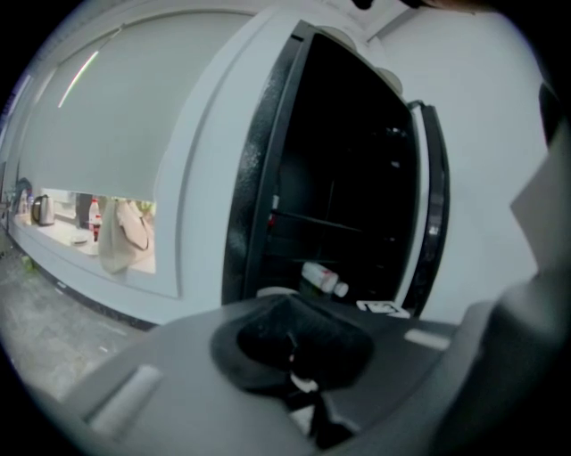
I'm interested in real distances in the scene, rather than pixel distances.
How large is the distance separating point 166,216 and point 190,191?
4.98 inches

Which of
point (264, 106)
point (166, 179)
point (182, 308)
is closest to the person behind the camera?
point (264, 106)

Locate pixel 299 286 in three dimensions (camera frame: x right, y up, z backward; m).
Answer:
(0.045, -0.206, -0.448)

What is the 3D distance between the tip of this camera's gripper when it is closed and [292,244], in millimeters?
354

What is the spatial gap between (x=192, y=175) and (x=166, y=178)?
0.315ft

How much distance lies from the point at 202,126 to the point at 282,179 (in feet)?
1.242

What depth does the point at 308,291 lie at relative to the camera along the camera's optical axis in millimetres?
417

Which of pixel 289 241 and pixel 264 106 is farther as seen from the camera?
pixel 289 241

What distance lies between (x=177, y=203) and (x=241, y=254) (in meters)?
0.450

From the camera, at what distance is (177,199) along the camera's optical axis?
386 mm

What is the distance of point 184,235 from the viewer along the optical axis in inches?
16.45

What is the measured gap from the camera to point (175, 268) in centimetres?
40.6

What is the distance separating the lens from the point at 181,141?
0.359 m

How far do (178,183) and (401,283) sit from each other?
0.708m

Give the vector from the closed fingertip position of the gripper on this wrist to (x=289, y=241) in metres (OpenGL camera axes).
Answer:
(0.003, 0.005, -0.348)

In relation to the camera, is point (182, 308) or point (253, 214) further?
point (182, 308)

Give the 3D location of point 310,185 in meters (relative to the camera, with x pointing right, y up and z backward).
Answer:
(0.085, 0.153, -0.469)

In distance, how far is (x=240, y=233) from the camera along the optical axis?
0.108 metres

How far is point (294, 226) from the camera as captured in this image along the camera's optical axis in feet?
1.515

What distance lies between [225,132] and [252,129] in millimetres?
457

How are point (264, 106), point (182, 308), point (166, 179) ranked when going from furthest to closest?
point (182, 308) > point (166, 179) > point (264, 106)

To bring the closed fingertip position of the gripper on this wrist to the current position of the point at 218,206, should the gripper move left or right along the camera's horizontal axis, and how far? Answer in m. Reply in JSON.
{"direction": "left", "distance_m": 0.248}

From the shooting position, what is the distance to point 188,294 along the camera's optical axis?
0.439 metres

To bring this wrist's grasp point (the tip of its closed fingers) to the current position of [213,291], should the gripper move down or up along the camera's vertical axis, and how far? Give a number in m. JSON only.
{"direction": "down", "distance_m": 0.201}

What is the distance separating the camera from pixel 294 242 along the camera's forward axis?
466 mm

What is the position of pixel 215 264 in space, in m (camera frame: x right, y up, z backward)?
(-0.265, -0.136, -0.458)

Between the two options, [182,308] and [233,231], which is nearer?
[233,231]
